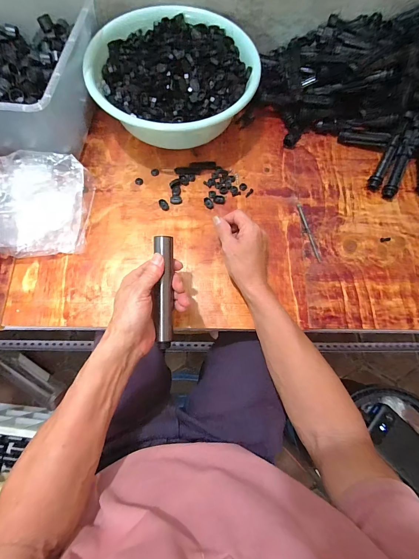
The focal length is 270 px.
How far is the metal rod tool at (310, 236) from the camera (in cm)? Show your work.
Edges: (297, 203), (320, 261)
True span parallel to the image plane ≈ 11.2 cm
Span in pixels = sqrt((320 - 297)^2 + (261 - 203)^2) = 62 px
Depth = focal length * true span / span in pixels = 270 * 11.2 / 62 = 48.8 cm
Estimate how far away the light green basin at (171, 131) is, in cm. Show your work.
Edges: (82, 72), (261, 72)
True span parallel to the image plane ≈ 34.5 cm
Span in pixels = 261 - 82 = 179 px
Depth = focal length * true span / span in pixels = 270 * 34.5 / 179 = 52.0 cm
